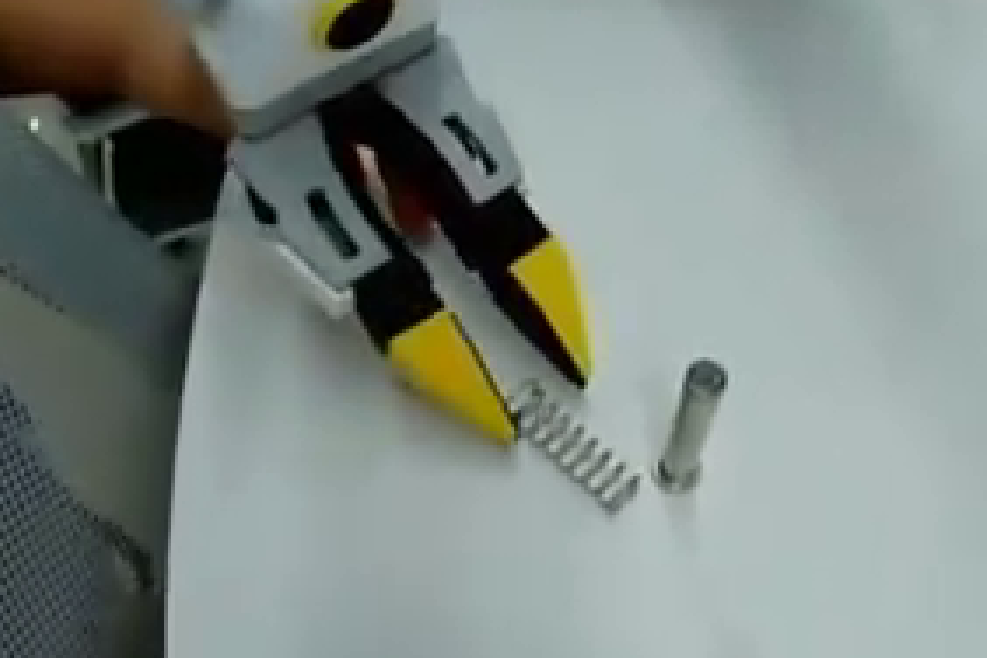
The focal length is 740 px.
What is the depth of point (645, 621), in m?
0.22
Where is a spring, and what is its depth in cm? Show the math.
Pixel: (540, 418)
Endpoints: (519, 400), (629, 497)
Size in pixels = √((629 - 519)² + (497 - 400)²) = 147 px
Physical size ≈ 5.1 cm
Distance = focal length · physical size / size in pixels = 740 · 5.1 / 147 = 25.7 cm
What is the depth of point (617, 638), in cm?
21.8
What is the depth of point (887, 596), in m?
0.23
